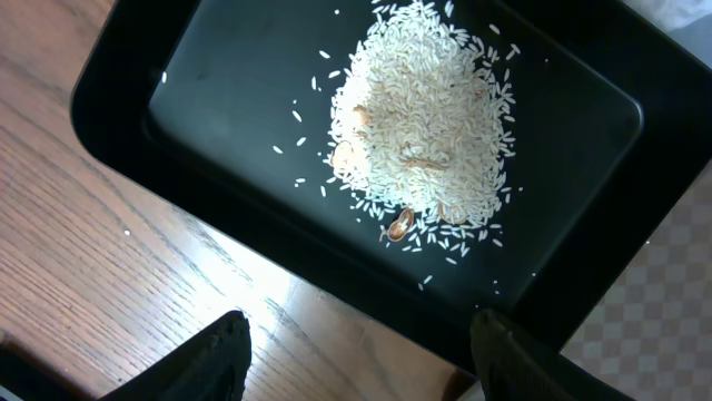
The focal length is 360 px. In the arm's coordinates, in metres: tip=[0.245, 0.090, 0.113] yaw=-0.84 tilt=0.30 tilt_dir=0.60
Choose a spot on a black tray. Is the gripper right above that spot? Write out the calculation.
Black tray: pixel (224, 101)
Where the gripper would land: (349, 225)
Offset right in the picture ≈ -0.070 m
Offset up in the picture ≈ 0.071 m
Picture right, in the arm's axes = (cos(yaw), sin(yaw)) = (cos(-0.84), sin(-0.84)) = (0.667, -0.745)
Picture up, in the arm's axes = (-sin(yaw), cos(yaw)) = (0.745, 0.667)
Move = offset right * picture right + offset up * picture up = -0.070 * (0.667, -0.745) + 0.071 * (0.745, 0.667) = (0.006, 0.100) m
New position = tip + move = (0.245, 0.090) + (0.006, 0.100) = (0.251, 0.190) m
Length of the move = sqrt(0.006^2 + 0.100^2) = 0.100 m
Lined up (within 0.02 m)? 0.100 >= 0.02, so no
